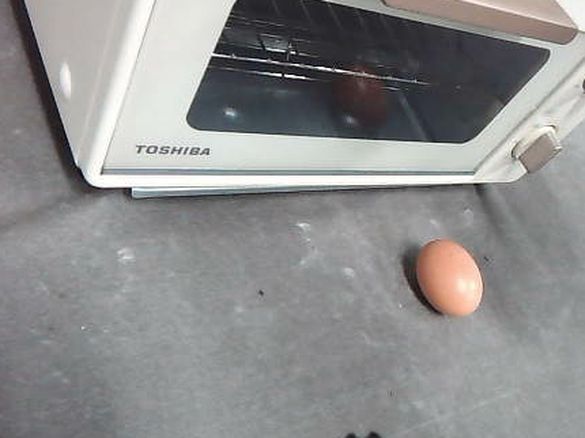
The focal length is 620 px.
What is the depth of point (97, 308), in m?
0.320
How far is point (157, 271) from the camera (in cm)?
34.9
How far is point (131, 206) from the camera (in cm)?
36.2
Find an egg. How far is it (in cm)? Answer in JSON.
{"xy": [449, 274], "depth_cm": 43.8}
